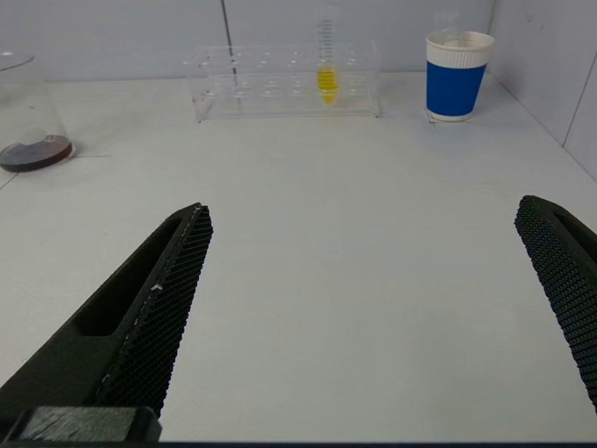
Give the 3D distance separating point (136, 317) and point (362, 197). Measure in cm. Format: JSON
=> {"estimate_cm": 30.9}
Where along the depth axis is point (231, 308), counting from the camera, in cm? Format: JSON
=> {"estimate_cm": 28.3}
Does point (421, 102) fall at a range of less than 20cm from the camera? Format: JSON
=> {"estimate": false}
